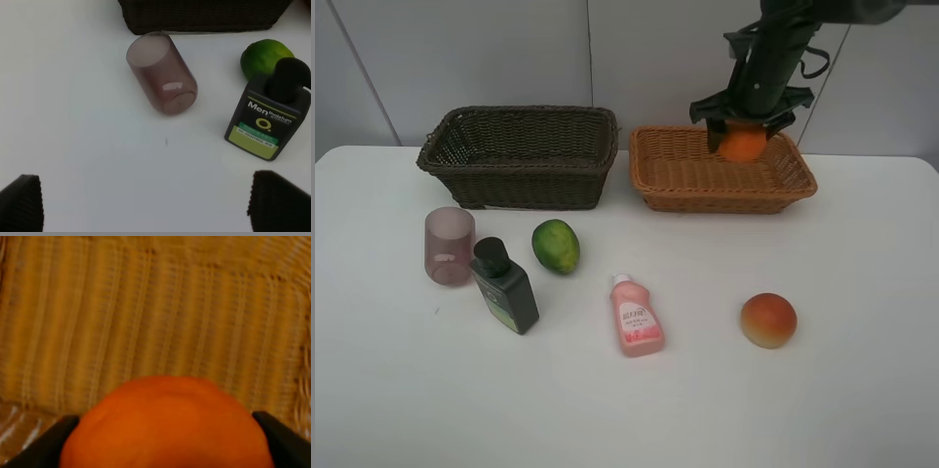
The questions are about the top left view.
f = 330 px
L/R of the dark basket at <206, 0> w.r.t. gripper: right
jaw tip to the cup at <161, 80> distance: 288 mm
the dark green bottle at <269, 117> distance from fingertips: 254 mm
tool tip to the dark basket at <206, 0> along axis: 386 mm
